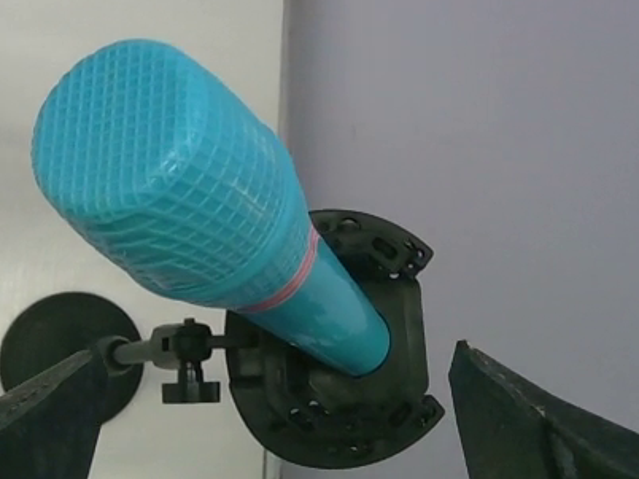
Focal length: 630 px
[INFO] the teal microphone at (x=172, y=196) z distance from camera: 10.7 cm
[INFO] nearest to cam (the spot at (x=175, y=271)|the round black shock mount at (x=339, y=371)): the spot at (x=175, y=271)
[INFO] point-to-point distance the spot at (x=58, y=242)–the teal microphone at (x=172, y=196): 43.8 cm
